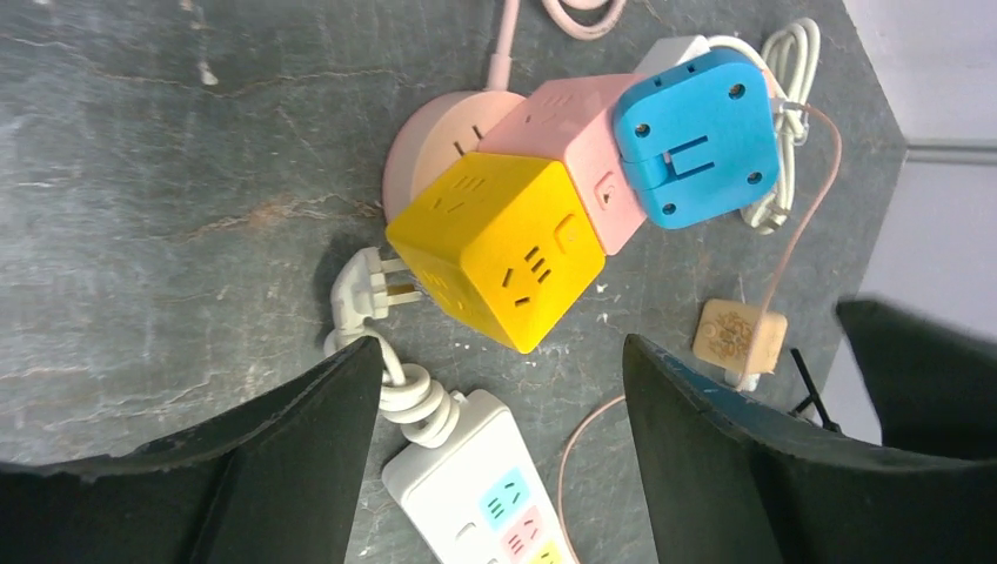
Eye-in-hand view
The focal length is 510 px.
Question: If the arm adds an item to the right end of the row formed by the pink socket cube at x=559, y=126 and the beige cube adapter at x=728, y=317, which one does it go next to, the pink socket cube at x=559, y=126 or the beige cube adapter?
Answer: the beige cube adapter

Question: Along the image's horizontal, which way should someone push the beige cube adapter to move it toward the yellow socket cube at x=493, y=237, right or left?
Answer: left

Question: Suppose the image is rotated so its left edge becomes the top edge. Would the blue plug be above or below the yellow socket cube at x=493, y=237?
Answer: below

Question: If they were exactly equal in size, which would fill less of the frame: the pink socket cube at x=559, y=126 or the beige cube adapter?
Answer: the beige cube adapter

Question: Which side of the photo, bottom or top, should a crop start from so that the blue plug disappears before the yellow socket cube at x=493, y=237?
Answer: top

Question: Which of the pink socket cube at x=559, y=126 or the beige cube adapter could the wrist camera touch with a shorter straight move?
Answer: the pink socket cube

